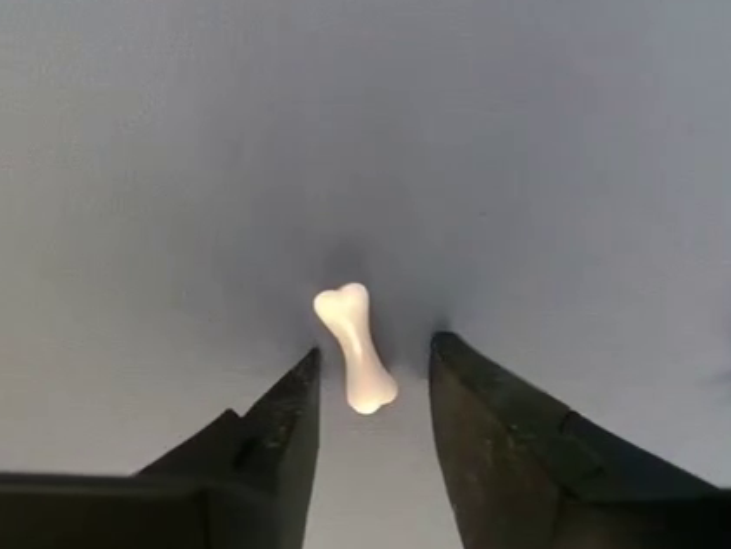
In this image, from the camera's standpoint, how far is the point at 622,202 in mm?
96

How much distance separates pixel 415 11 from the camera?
80 millimetres

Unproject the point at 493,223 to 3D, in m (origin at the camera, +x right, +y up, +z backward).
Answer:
(0.021, 0.008, -0.095)

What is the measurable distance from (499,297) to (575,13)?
0.150 ft

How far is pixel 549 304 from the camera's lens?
0.102 m

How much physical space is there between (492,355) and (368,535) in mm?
50

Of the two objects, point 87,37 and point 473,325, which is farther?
point 473,325

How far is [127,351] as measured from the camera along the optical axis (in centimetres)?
9.7

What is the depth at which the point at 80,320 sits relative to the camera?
0.093m

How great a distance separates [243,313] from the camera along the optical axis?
0.316 feet

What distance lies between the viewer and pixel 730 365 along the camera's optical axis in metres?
0.112

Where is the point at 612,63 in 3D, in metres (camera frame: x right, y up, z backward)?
(0.036, 0.031, -0.086)

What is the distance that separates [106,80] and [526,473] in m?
0.077

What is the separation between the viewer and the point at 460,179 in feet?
0.299

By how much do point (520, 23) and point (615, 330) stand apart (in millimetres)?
57

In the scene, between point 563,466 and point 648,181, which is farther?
point 648,181

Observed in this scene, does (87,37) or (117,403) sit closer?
(87,37)

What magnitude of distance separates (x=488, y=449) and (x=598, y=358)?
0.042 metres

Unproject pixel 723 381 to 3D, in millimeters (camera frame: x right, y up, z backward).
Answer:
(68, -20, -113)

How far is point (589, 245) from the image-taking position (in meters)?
0.098

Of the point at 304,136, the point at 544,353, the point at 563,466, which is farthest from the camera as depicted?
the point at 544,353

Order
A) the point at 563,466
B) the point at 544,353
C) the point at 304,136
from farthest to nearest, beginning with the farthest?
1. the point at 544,353
2. the point at 304,136
3. the point at 563,466
